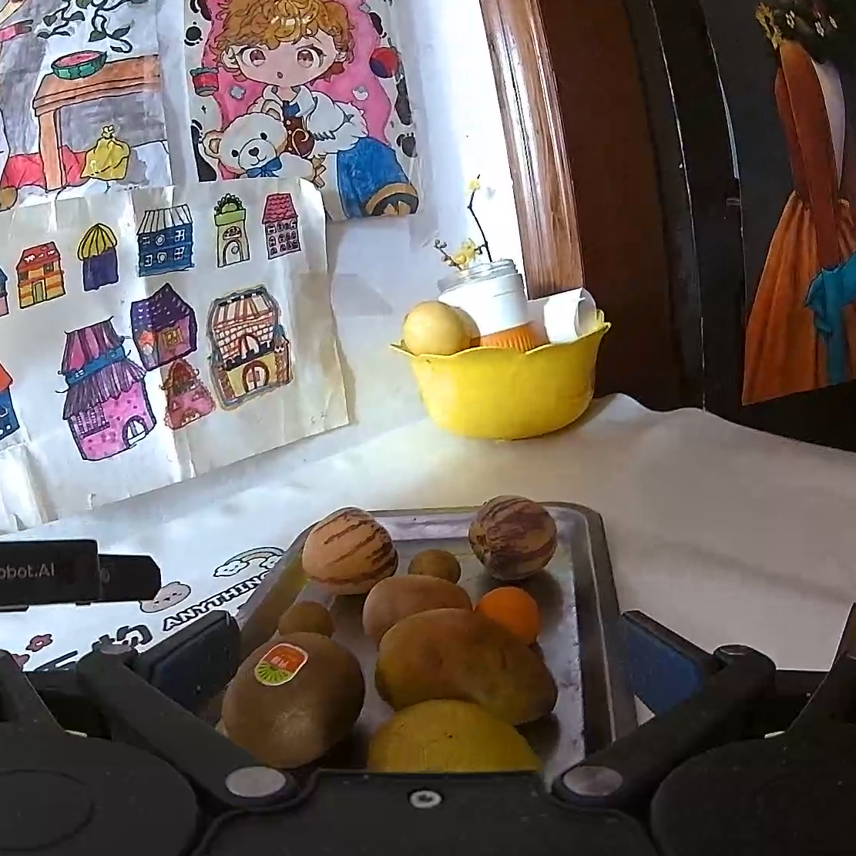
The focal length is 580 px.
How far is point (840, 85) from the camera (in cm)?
66.8
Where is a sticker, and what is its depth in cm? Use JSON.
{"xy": [284, 660], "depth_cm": 21.1}
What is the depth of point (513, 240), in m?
0.615
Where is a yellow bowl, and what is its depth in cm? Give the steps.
Pixel: (485, 393)
Edge pixels: (422, 397), (594, 370)
Size in the image = √((594 - 422)² + (397 - 370)²) = 174 px
Actual size ≈ 16.3 cm
Distance from the camera = focal length × actual size / size in the image = 580 × 16.3 / 174 = 54.3 cm
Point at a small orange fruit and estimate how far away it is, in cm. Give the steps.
Pixel: (506, 605)
Edge pixels: (488, 592), (539, 626)
Size in the image = √((539 - 488)² + (626 - 592)²) = 61 px
Actual size ≈ 3.0 cm
Distance from the camera = focal length × actual size / size in the image = 580 × 3.0 / 61 = 28.5 cm
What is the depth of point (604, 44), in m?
0.544
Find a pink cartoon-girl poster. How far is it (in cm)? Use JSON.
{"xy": [297, 72], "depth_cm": 46.6}
